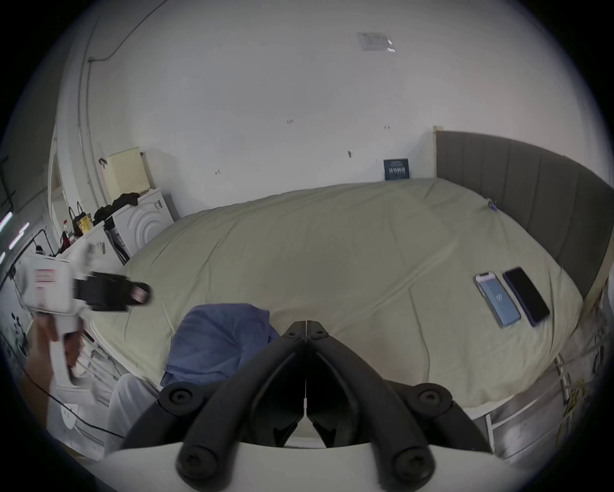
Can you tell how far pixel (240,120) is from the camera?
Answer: 1.014 m
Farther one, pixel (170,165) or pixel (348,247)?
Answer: pixel (170,165)
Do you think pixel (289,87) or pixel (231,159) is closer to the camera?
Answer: pixel (289,87)
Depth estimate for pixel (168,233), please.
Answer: 1.011 m
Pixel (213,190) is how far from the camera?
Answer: 1.323 m
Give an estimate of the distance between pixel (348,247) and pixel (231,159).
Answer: 1.152 m
